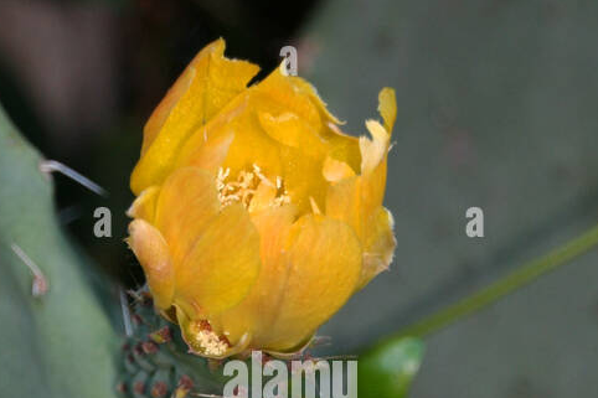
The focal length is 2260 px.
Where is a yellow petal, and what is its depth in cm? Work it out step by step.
Location: (187, 110)
Edge pixels: (132, 190), (227, 61)
Span in pixels = √((227 - 132)² + (190 - 61)²) = 160 px
True span ≈ 3.2 cm
Distance = focal length × true span / span in pixels = 2260 × 3.2 / 160 = 45.2 cm
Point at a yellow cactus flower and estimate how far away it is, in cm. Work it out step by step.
Location: (257, 205)
Edge pixels: (247, 61), (267, 350)
Span in pixels = √((267 - 247)² + (350 - 61)²) = 290 px
True span ≈ 5.6 cm
Distance = focal length × true span / span in pixels = 2260 × 5.6 / 290 = 43.6 cm
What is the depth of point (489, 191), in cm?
73.6
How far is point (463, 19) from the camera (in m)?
0.734
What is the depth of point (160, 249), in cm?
43.8
